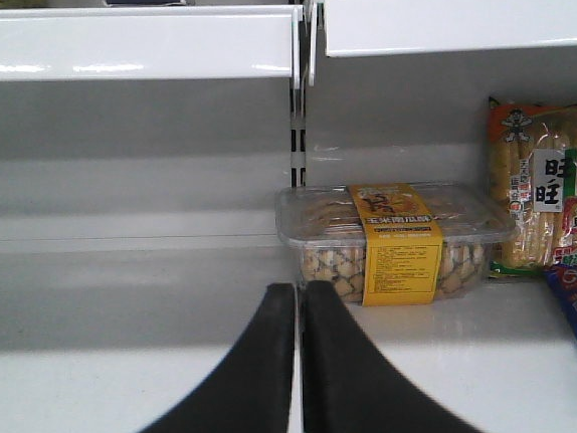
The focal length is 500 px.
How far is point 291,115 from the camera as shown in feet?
1.948

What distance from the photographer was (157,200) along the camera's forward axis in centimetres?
63.6

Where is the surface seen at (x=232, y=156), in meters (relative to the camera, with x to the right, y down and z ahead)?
(-0.069, -0.075, 0.613)

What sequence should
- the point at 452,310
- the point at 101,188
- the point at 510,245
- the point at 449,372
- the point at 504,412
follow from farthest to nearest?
the point at 101,188 → the point at 510,245 → the point at 452,310 → the point at 449,372 → the point at 504,412

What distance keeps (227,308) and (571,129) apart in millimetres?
427

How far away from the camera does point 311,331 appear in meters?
0.098

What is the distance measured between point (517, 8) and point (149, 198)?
0.510 metres

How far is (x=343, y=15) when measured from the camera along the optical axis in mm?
213

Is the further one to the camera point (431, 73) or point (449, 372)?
point (431, 73)

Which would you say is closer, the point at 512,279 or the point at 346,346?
the point at 346,346

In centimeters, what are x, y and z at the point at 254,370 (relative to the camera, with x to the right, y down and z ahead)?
(-0.5, 2.4, 7.9)

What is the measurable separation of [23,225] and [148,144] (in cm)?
20.1

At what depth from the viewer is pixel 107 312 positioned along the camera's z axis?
21.19 inches

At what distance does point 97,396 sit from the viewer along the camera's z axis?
42.6cm

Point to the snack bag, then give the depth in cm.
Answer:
(544,185), 55.1 cm

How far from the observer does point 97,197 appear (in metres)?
0.635

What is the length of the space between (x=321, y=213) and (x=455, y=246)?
14.3 centimetres

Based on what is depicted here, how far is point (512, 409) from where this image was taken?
1.290ft
